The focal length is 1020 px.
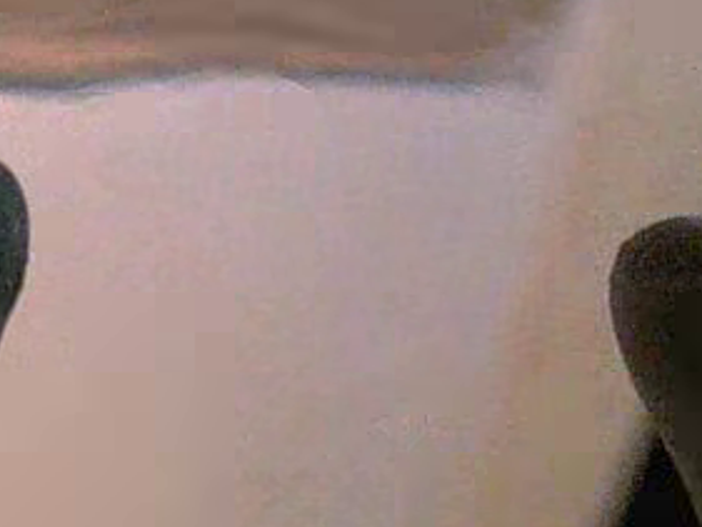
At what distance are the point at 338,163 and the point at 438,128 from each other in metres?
0.048

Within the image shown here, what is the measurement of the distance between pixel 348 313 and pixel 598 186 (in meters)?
0.141

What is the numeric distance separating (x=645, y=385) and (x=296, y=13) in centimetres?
31.8

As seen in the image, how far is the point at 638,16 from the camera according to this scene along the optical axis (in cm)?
41.6

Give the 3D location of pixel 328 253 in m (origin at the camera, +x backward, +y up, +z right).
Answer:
(-0.502, 0.006, -0.012)

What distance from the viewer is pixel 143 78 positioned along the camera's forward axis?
41.6cm

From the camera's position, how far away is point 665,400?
0.100m

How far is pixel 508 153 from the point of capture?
1.529 feet

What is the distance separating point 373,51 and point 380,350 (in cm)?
19.6

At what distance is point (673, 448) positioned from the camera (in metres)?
0.100

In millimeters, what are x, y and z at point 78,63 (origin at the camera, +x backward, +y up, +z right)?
(-408, 83, -113)

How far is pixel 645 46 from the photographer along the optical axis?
0.428m

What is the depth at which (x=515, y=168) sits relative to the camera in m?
0.473

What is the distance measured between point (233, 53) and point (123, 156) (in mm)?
76

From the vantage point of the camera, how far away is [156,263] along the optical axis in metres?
0.497

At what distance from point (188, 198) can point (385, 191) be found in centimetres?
9.2

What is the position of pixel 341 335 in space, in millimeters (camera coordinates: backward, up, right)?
(-547, -37, -6)

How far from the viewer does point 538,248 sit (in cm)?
51.2
